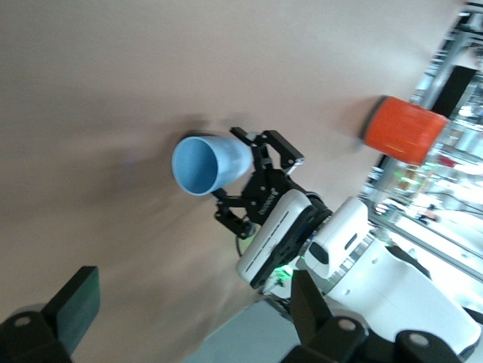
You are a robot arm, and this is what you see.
The camera sees the cup at (x=208, y=162) at a depth of 483 mm.
To line the gripper up with the cup at (x=208, y=162) in its own frame, it must move 36 mm up.
